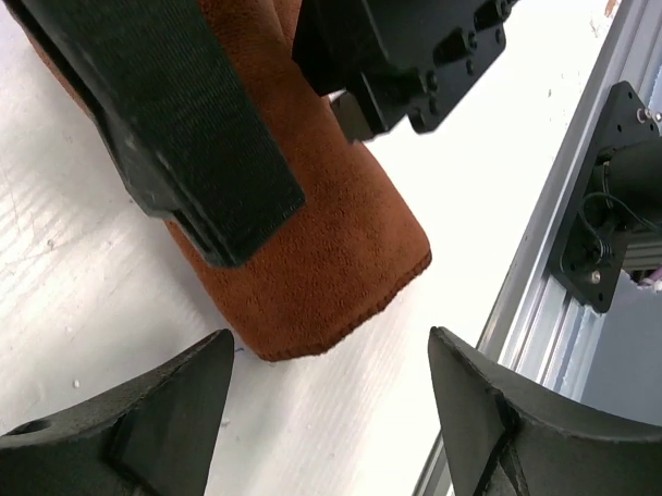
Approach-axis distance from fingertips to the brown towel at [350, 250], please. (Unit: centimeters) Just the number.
2.8
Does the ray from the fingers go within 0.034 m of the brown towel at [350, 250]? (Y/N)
Y.
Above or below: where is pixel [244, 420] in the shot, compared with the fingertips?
Below.
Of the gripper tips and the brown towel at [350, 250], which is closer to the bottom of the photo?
The gripper tips.
